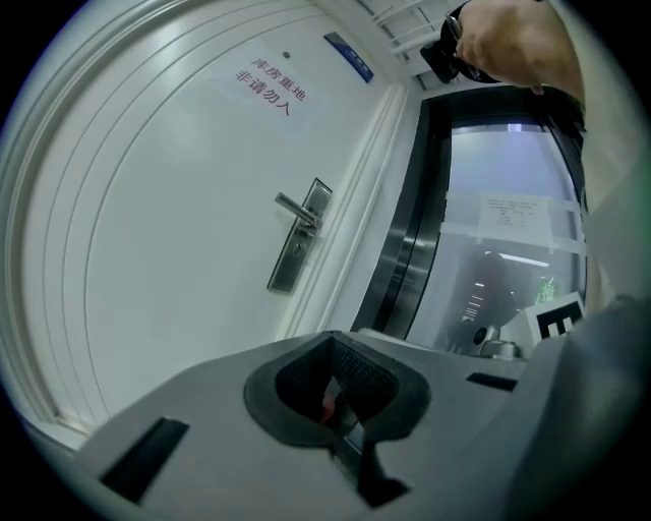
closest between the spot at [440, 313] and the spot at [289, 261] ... spot at [289, 261]
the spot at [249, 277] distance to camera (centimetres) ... 35
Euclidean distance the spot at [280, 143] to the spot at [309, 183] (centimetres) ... 13
